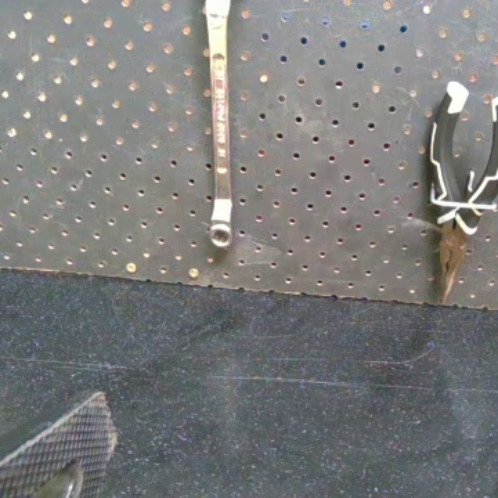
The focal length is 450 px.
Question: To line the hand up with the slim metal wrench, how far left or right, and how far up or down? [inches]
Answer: It needs 3.0 in left and 2.6 in up.

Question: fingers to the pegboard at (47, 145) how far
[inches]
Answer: That's about 12.9 in.

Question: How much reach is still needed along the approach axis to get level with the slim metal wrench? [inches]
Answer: 9.3 in in the pointing direction.

